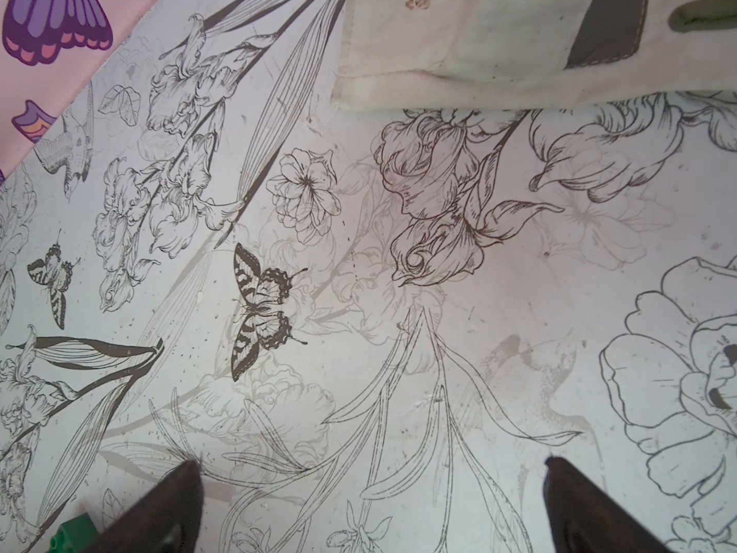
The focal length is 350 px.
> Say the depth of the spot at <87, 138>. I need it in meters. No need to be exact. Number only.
0.35
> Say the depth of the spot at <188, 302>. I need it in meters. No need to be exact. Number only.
0.28
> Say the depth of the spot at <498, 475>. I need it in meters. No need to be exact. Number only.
0.17
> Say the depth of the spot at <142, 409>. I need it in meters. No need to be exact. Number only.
0.29
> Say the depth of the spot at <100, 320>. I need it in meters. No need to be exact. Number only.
0.32
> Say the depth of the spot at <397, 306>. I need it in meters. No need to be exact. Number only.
0.20
